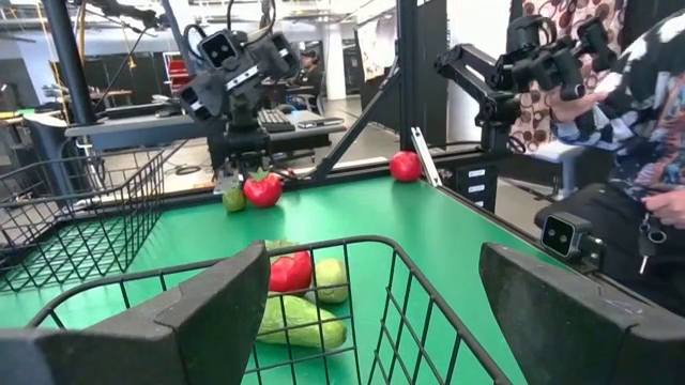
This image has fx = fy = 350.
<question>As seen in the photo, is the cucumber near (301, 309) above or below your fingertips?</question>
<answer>below</answer>
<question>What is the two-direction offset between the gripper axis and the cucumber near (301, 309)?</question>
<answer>52 millimeters left, then 154 millimeters down</answer>
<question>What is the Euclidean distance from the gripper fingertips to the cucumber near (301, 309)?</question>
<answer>~236 millimeters</answer>
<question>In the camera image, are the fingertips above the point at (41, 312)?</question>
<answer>yes</answer>
